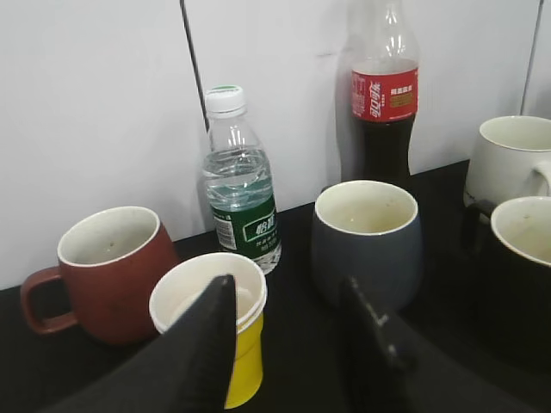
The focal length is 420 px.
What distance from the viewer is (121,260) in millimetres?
293

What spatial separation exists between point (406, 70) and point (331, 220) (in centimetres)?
15.3

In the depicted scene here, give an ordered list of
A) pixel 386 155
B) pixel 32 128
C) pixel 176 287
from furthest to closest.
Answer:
pixel 386 155, pixel 32 128, pixel 176 287

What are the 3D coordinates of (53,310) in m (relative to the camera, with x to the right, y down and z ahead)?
(-0.196, 0.104, 0.377)

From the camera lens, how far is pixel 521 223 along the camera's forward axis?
1.023 feet

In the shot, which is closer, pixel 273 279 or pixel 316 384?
pixel 316 384

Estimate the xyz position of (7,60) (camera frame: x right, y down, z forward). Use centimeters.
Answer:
(-21.0, -10.3, 33.4)

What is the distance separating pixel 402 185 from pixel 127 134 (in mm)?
278

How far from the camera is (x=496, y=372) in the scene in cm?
28.1

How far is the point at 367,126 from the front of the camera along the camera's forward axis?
40.6 cm

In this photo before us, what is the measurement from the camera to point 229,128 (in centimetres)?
33.5

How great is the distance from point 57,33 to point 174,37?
0.297 ft

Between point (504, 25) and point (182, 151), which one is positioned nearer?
point (182, 151)

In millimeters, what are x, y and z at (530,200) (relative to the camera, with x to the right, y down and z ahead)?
(182, 6, 305)

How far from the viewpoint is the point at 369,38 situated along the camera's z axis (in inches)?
15.22

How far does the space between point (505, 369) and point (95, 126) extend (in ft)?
1.213

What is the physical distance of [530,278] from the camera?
10.21 inches

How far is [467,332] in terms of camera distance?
1.021 feet

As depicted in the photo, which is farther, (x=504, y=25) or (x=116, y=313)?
(x=504, y=25)

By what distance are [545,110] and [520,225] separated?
332mm

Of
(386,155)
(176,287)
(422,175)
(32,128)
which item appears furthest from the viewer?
(422,175)

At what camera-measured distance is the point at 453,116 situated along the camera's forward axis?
511 mm

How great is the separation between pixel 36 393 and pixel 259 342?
0.558ft
